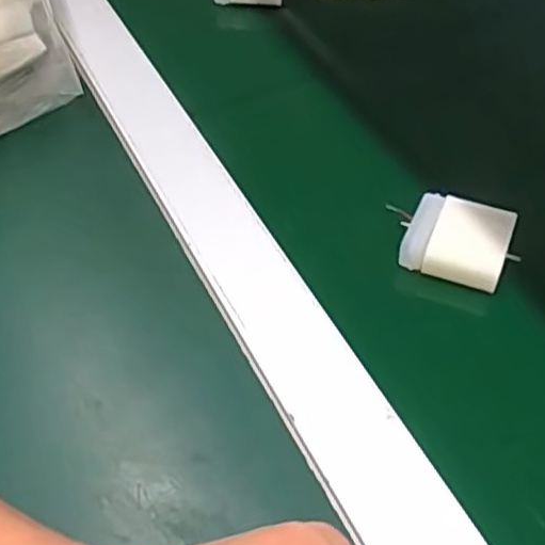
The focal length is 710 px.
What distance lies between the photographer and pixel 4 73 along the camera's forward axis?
1.433 ft

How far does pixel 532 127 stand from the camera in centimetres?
117.4

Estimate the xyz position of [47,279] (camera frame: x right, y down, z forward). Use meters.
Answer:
(-0.135, 0.005, 0.432)

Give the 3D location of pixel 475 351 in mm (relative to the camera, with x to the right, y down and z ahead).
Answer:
(103, 40, 356)

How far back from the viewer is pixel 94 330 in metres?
0.448

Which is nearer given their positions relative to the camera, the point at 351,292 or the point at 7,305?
the point at 351,292

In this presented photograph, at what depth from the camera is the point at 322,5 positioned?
3.707ft

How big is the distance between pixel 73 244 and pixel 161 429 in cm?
13.3

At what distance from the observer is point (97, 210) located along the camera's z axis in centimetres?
42.3

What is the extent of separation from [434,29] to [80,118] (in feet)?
2.914

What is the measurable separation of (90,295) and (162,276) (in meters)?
0.046

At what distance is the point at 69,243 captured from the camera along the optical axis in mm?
427

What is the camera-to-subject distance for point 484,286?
1.099ft

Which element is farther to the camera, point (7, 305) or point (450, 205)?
point (7, 305)

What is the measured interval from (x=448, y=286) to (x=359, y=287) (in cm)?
4.5

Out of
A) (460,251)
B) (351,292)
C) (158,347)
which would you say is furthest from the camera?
(158,347)

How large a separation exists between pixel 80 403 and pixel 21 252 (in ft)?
0.337

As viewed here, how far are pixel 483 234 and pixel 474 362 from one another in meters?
0.066

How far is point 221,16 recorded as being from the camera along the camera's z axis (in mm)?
529

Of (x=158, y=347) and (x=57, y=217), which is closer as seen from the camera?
(x=57, y=217)

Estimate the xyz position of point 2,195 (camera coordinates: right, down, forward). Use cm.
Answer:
(-15.1, -4.3, 40.7)

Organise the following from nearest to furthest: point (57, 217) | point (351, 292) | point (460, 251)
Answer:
1. point (460, 251)
2. point (351, 292)
3. point (57, 217)

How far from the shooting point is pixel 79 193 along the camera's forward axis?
417mm
